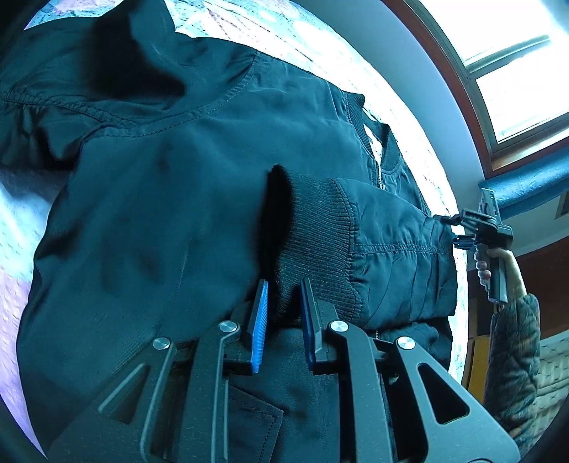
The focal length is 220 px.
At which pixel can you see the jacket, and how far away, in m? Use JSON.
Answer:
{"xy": [178, 185], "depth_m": 0.093}

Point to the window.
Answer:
(516, 71)

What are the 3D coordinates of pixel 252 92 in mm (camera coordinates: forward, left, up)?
(150, 26, 111)

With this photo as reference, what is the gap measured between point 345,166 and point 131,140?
0.620 ft

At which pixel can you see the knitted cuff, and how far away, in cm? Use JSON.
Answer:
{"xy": [313, 249], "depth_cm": 12.5}

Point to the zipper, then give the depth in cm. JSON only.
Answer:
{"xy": [379, 174], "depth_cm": 25.7}

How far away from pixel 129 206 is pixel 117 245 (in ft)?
0.06

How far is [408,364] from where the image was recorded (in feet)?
0.17

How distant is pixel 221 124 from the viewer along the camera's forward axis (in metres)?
0.12

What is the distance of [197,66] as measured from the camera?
0.404 feet

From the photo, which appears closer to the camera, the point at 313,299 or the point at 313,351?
the point at 313,351

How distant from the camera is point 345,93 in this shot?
0.25 metres

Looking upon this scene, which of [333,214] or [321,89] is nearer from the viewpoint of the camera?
[333,214]

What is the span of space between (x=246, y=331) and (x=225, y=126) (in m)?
0.12

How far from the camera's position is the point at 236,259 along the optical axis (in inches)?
4.31

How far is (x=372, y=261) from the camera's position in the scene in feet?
0.50

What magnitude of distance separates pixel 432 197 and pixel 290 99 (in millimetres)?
452

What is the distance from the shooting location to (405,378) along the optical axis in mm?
48

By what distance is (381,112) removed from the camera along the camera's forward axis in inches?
14.25

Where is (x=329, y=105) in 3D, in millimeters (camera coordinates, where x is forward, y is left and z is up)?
(222, -52, 145)

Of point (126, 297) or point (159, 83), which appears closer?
point (126, 297)
